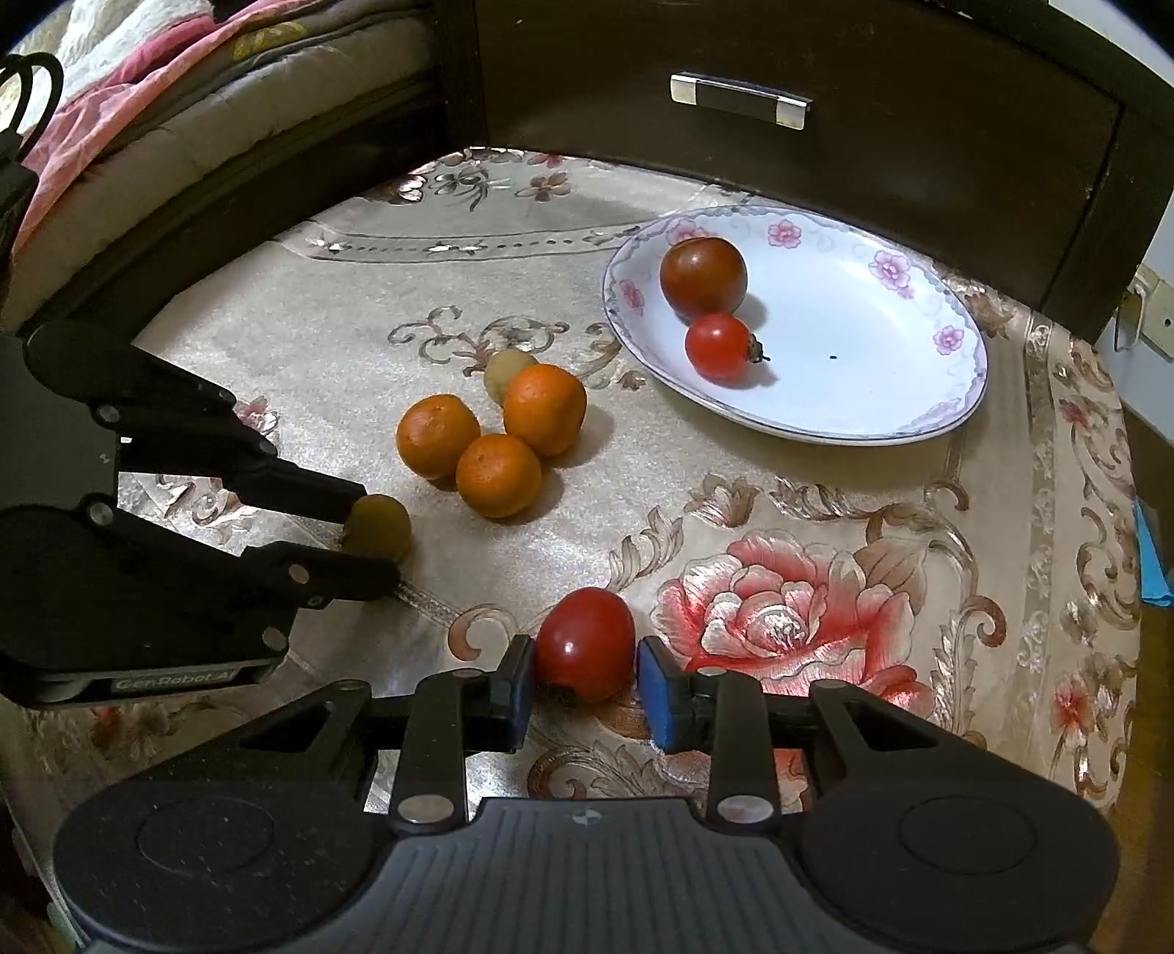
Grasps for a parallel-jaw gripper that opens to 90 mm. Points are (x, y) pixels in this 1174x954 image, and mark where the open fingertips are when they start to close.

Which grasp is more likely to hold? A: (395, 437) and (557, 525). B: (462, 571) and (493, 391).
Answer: A

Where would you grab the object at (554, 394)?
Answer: [[390, 480], [603, 409]]

